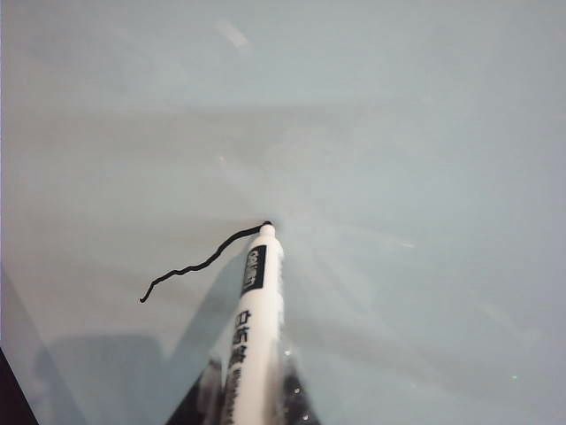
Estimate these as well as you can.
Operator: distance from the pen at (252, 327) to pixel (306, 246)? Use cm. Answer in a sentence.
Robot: Going straight from the pen at (252, 327) to pixel (306, 246) covers 9 cm.
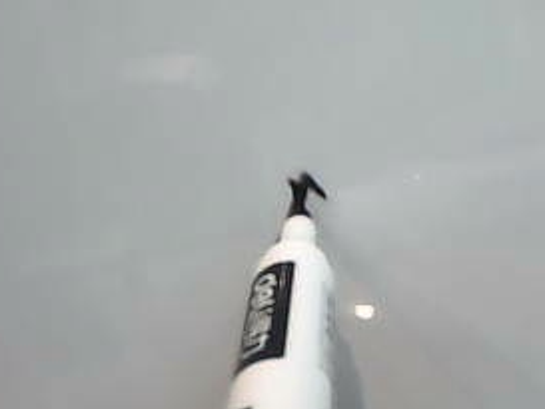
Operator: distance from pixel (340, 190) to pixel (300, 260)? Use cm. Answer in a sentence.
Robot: Going straight from pixel (340, 190) to pixel (300, 260) covers 5 cm.
